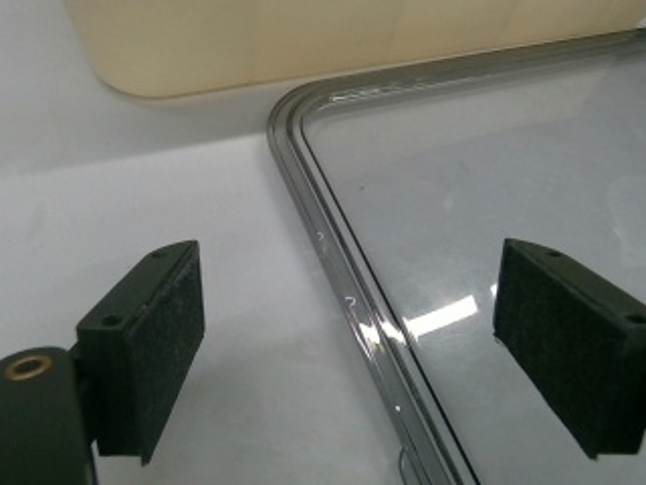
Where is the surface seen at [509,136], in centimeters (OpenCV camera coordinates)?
(7.4, -4.2, 17.7)

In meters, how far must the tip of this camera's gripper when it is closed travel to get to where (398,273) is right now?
0.03

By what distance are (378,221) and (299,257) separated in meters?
0.03

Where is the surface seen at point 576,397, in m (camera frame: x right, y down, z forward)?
(0.040, 0.024, 0.070)

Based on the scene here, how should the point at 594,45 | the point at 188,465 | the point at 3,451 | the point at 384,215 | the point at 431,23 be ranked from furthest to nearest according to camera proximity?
the point at 594,45
the point at 431,23
the point at 384,215
the point at 188,465
the point at 3,451

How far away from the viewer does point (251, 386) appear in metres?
0.11

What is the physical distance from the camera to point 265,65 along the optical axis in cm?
16.1

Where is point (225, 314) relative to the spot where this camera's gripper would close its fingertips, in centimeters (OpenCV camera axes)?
(-3.2, 1.3, 0.7)

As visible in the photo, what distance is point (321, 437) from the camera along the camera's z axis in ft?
0.35

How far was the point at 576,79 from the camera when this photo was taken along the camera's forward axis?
0.20m

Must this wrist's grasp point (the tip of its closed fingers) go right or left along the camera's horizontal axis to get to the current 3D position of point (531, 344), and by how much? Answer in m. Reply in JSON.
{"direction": "right", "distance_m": 0.033}

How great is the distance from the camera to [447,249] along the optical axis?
14.3 cm

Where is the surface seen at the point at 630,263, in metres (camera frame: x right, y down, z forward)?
(0.104, 0.007, 0.151)

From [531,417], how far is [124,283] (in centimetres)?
10.7

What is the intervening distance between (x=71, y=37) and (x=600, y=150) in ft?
0.72

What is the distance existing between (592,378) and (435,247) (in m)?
0.08

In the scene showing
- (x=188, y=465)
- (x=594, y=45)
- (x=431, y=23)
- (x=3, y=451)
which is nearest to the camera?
(x=3, y=451)

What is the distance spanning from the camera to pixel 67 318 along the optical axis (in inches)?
4.50

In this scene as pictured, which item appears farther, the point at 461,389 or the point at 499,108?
the point at 499,108

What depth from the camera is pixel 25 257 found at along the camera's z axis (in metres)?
0.12

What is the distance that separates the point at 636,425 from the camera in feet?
0.21

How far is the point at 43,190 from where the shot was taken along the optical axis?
13.4cm

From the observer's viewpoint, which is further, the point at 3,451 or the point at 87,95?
the point at 87,95

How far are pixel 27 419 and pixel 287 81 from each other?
0.494 feet

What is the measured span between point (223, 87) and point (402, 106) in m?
0.07

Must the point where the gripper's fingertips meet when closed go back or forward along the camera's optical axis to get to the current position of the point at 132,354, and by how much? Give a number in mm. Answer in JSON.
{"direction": "back", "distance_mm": 52}

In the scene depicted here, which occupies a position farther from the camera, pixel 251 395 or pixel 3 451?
pixel 251 395
